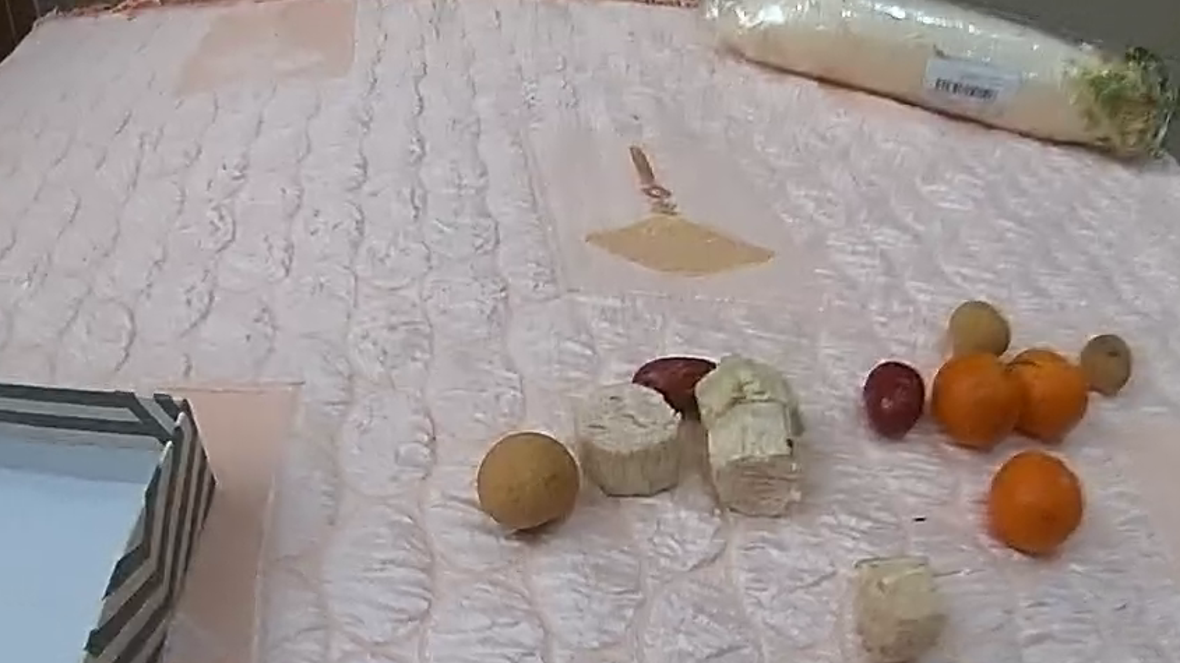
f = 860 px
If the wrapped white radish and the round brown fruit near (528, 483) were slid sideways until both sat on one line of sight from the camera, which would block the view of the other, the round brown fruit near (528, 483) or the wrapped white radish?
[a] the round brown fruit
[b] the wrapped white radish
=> [a]
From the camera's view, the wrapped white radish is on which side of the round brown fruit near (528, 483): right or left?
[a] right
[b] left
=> [a]
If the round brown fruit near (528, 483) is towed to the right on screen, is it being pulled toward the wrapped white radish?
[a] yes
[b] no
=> [a]
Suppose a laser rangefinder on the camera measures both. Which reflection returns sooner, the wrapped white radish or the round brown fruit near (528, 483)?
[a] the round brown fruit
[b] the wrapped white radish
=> [a]
